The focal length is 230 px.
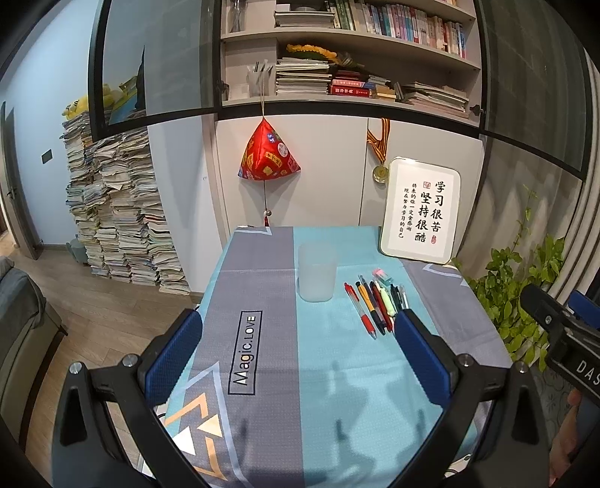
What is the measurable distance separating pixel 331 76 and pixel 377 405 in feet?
2.881

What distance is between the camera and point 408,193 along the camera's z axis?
19.53 inches

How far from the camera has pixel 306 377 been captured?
0.290 meters

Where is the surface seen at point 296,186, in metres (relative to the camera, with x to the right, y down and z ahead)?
(-0.018, -0.207, 0.799)

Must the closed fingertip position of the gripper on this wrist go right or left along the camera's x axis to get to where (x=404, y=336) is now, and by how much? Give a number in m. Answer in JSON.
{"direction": "right", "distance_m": 0.051}

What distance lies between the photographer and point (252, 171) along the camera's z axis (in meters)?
0.620

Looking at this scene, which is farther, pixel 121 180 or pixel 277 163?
pixel 121 180

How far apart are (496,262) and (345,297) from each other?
19.94 inches

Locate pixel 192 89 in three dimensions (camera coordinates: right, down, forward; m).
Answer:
(-0.341, -0.489, 0.540)

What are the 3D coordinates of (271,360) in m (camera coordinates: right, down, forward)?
(-0.045, 0.173, 0.312)

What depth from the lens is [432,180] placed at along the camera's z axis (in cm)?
47.4

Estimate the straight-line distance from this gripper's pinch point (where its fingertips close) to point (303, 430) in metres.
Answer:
0.219

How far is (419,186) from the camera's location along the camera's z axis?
48.6cm

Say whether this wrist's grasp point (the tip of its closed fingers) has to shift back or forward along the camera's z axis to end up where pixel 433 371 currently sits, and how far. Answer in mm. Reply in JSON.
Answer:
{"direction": "back", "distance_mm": 63}

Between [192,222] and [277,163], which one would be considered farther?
[192,222]

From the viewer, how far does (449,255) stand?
484mm

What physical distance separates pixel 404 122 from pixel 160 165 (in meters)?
0.871

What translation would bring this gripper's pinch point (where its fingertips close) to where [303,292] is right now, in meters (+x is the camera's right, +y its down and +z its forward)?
(0.005, 0.051, 0.281)

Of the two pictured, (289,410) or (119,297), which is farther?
(119,297)

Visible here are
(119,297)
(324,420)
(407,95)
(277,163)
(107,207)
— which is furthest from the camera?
(119,297)

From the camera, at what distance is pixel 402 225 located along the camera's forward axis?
511mm

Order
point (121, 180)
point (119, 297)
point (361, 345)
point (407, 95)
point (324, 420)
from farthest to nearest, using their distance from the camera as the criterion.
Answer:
point (119, 297), point (121, 180), point (407, 95), point (361, 345), point (324, 420)

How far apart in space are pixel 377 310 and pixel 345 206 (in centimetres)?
51.8

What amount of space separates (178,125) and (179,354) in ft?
2.532

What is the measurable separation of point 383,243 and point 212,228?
0.612 meters

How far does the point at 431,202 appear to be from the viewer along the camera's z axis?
1.581 ft

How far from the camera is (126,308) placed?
0.975 meters
